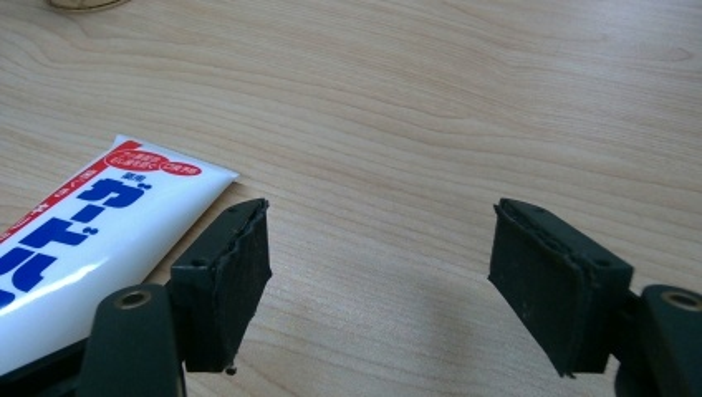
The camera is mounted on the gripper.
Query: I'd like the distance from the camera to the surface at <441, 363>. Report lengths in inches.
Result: 5
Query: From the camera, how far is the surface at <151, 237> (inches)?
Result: 5
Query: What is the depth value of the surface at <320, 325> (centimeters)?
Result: 12
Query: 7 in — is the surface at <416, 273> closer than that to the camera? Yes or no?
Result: yes
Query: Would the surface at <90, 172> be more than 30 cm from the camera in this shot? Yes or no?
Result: no
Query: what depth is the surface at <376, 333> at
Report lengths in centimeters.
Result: 12
